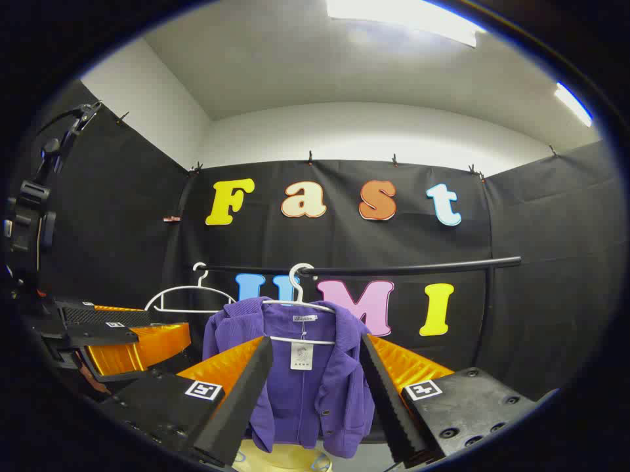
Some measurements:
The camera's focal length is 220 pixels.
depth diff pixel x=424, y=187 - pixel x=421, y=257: 14.2 cm
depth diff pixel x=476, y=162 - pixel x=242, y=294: 18.0 cm
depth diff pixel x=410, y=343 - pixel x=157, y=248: -18.3 cm
